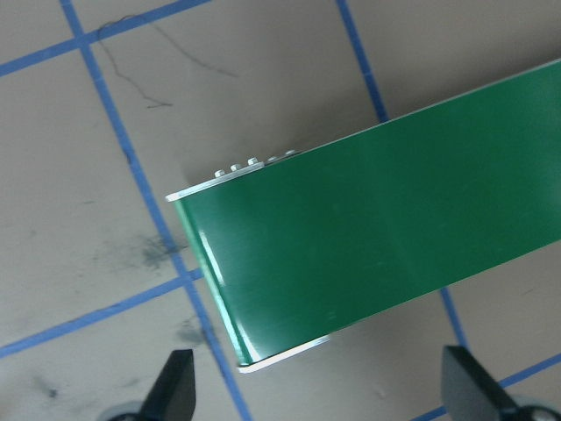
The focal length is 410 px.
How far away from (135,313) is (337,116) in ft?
0.91

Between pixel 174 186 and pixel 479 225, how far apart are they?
280 mm

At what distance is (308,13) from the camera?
15.27 inches

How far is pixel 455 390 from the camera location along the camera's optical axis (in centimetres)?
13.3

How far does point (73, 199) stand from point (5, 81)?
0.12m

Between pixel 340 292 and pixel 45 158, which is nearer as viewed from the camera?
pixel 340 292

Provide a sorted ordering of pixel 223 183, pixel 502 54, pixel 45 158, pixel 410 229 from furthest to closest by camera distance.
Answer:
pixel 502 54 > pixel 45 158 > pixel 410 229 > pixel 223 183

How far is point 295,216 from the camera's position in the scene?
1.102 feet

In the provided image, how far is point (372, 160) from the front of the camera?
33.9cm

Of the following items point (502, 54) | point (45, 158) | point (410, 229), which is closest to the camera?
point (410, 229)

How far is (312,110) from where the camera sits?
1.300 ft

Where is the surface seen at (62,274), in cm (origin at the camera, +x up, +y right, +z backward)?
(-6.4, -21.2, -38.6)

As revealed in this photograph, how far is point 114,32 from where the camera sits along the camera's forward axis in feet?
1.22

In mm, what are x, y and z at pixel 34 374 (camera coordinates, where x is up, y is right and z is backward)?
(-162, -243, -391)

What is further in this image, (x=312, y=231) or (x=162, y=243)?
(x=162, y=243)

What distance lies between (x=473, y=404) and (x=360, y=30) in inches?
14.15

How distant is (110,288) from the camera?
39.1 cm

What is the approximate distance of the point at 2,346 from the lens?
385mm

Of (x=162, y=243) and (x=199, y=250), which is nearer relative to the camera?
(x=199, y=250)

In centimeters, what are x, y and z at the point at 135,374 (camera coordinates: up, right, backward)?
(-16.5, -14.9, -40.1)

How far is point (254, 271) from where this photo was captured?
0.34 meters

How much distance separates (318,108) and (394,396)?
1.020 feet

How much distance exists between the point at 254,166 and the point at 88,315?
0.22 metres
